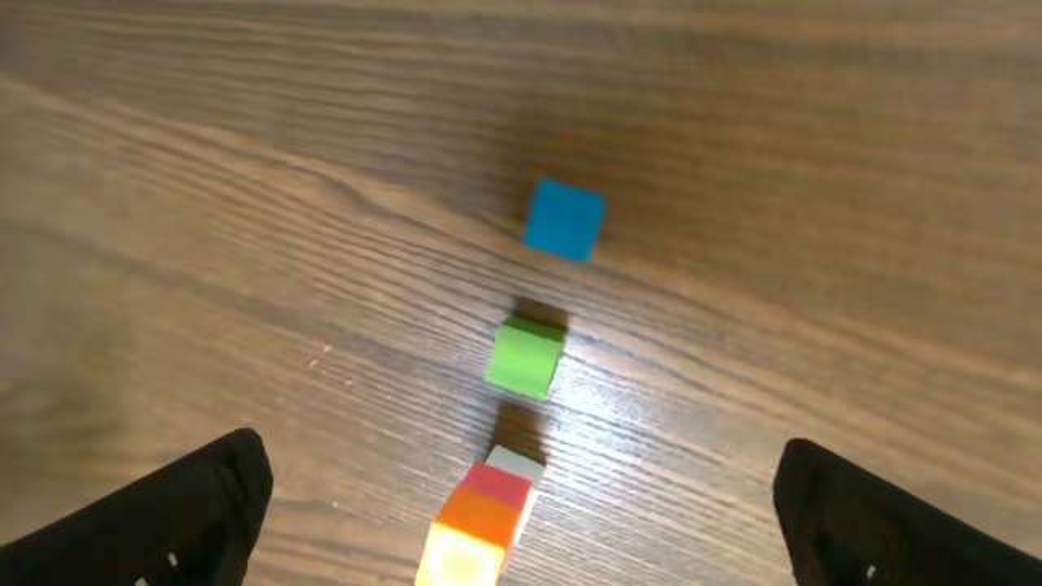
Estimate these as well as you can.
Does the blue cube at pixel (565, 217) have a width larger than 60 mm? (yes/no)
No.
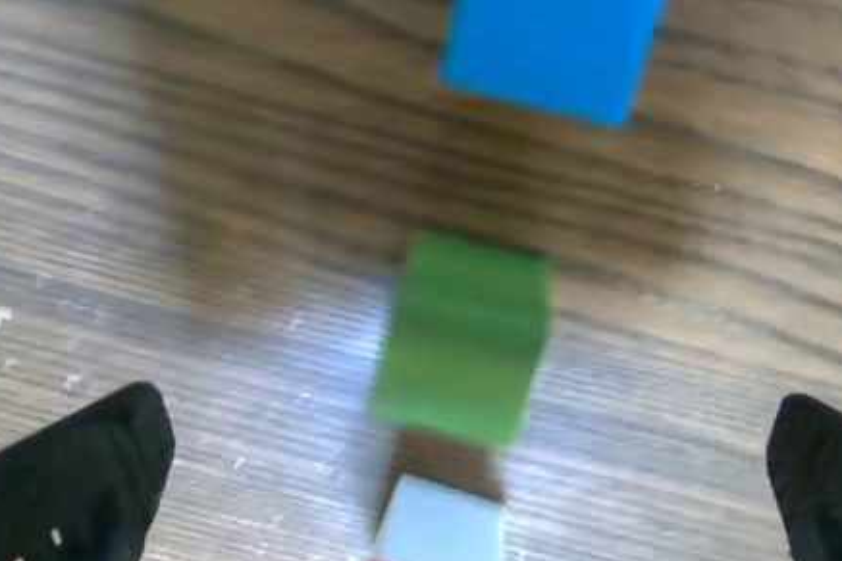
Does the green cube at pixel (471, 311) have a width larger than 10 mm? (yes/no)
Yes.
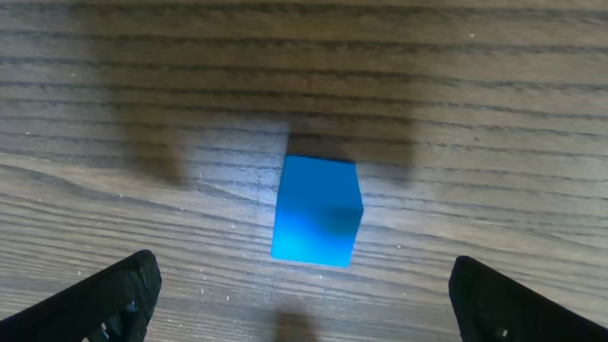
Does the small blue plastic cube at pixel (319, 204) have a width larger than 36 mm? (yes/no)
No.
